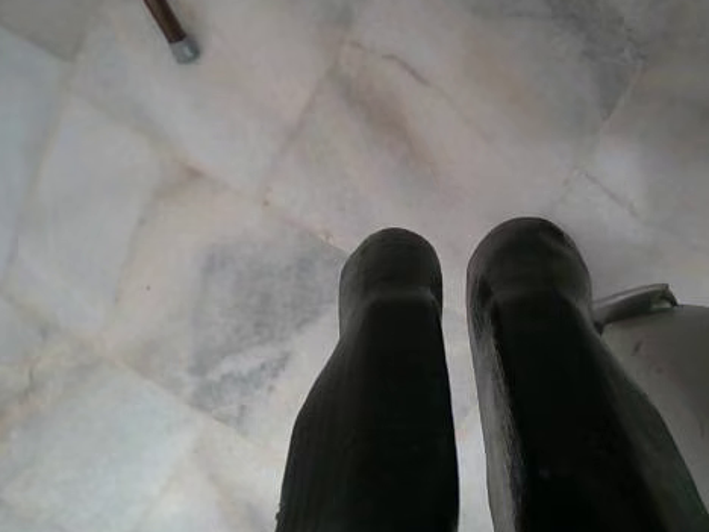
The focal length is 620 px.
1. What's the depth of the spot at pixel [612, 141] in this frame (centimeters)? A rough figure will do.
Roughly 55 cm.
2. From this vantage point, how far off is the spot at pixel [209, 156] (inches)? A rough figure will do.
I'd estimate 26 in.
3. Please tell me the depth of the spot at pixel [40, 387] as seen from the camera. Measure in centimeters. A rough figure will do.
Its depth is about 75 cm.
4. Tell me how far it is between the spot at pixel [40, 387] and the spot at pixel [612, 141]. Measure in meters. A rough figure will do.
About 0.68 m.
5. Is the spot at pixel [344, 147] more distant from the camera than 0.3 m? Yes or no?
yes
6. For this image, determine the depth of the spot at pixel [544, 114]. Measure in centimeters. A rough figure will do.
Roughly 57 cm from the viewpoint.
